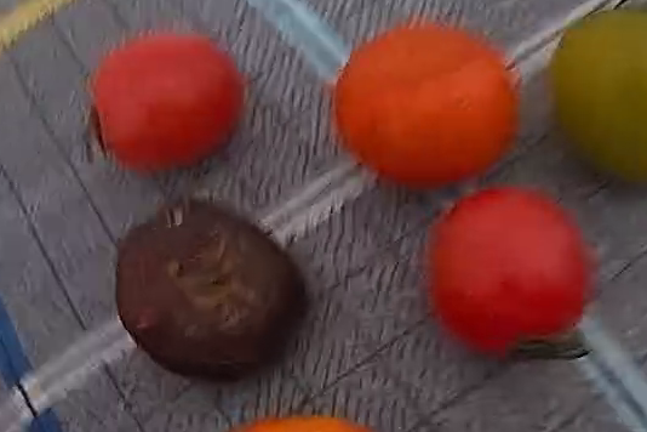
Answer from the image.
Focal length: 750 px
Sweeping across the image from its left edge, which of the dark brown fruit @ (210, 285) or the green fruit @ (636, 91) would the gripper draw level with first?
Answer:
the dark brown fruit
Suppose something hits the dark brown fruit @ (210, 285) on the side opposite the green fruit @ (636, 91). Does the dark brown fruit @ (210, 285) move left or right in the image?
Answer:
right
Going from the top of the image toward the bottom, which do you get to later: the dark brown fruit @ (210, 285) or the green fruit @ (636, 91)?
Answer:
the dark brown fruit
